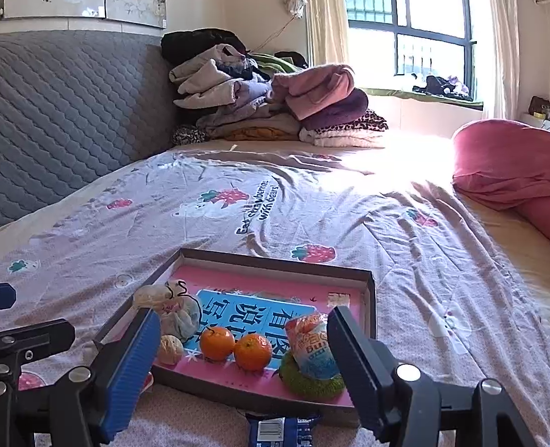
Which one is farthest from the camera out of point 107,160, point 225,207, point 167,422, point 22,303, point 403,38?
point 403,38

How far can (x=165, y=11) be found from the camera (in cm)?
156.2

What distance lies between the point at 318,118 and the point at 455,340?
1.064 m

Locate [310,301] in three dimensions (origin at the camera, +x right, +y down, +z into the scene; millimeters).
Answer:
(49, 105, 407)

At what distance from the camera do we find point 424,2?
8.212 feet

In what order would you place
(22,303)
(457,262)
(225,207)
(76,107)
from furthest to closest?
(76,107) > (225,207) > (457,262) > (22,303)

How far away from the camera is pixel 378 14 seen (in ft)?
8.908

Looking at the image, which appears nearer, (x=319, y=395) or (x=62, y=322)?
(x=62, y=322)

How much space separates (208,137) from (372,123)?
2.467 ft

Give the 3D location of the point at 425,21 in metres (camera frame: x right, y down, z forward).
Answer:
(1.753, -2.263, 2.611)

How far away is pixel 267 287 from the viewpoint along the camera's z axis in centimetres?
43.4

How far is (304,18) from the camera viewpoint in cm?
230.5

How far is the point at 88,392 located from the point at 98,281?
1.380 feet

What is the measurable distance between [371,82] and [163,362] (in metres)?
3.133

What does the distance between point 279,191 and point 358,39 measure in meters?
3.038

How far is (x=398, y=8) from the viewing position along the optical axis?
2.628 meters

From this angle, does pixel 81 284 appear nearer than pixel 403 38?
Yes

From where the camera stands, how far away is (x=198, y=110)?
54.00 inches

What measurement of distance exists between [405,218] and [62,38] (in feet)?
3.951

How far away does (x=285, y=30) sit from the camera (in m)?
2.392

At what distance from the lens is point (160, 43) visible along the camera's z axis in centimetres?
136.5

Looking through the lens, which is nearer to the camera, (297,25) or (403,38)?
(297,25)

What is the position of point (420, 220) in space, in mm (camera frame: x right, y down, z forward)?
(307, -7, 597)
